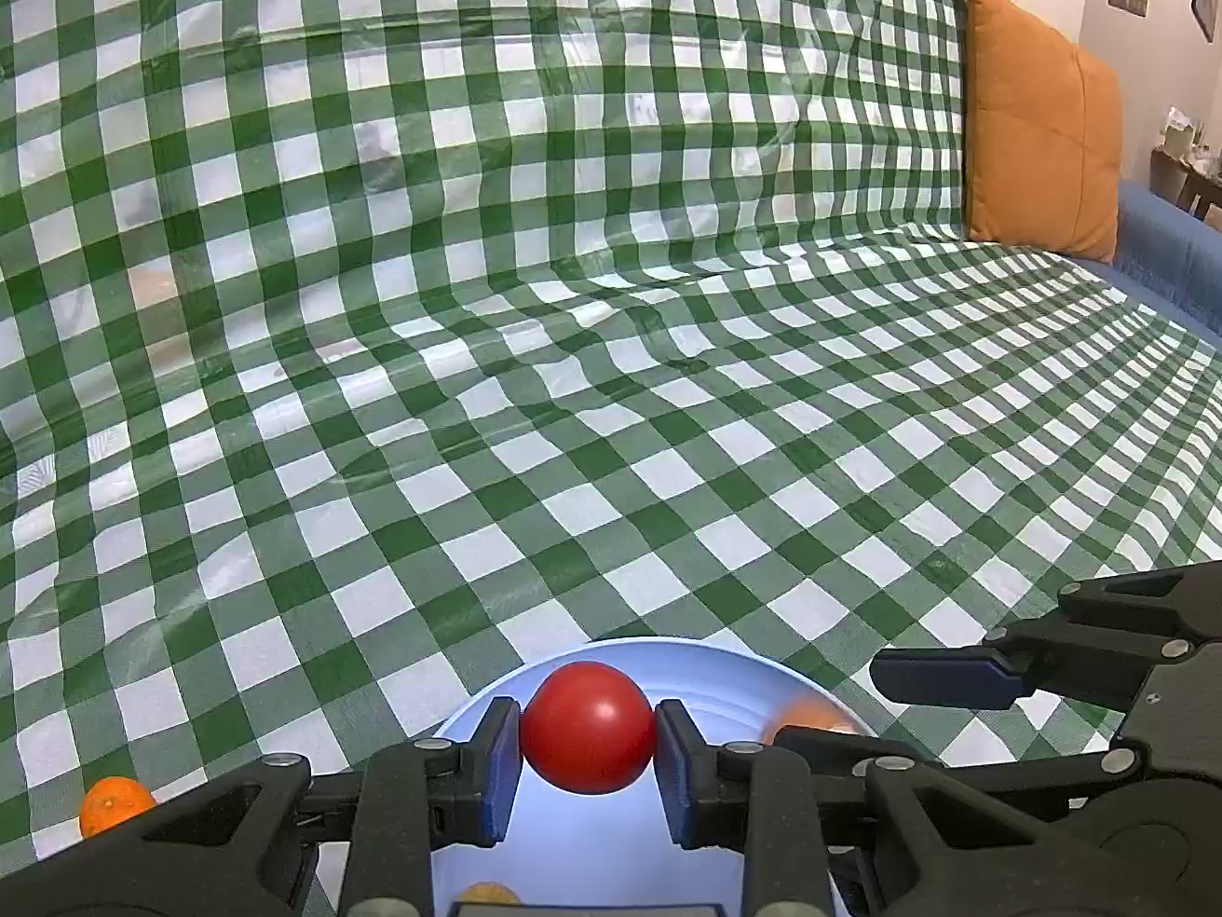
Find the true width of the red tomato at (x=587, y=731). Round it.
Approx. 3 centimeters.
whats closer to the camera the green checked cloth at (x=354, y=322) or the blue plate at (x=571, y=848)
The blue plate.
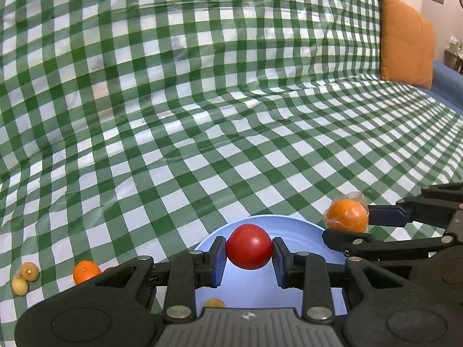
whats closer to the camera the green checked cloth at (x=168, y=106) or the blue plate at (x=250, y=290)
The blue plate.
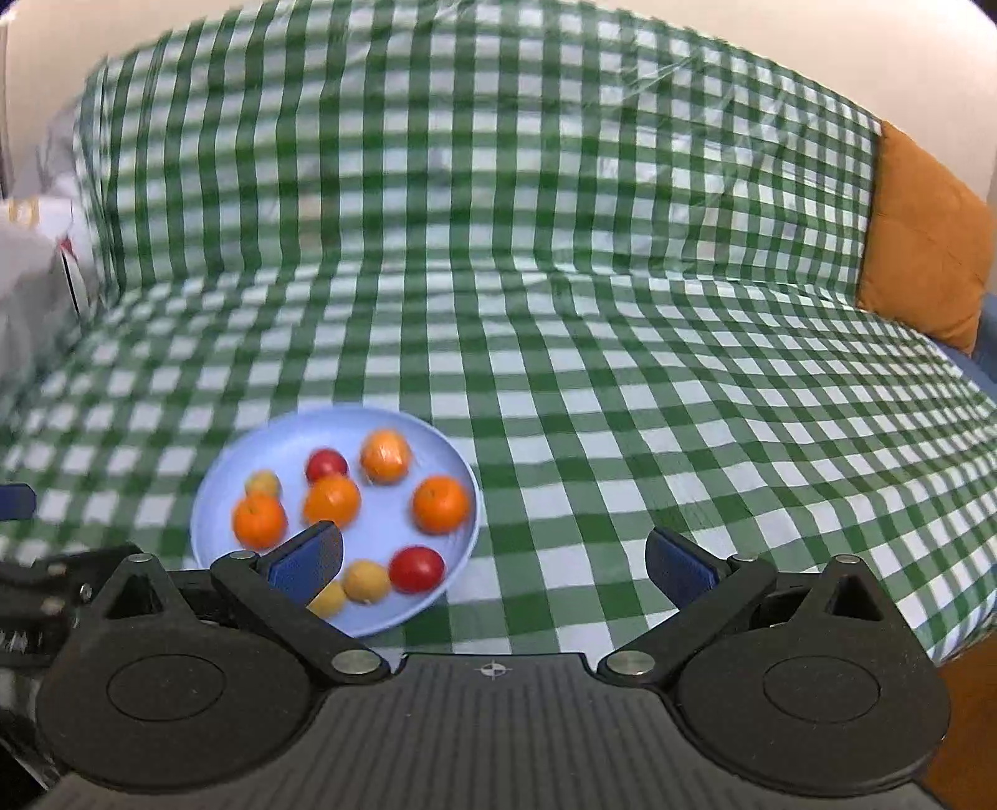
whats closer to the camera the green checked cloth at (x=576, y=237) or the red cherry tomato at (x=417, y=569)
The red cherry tomato.
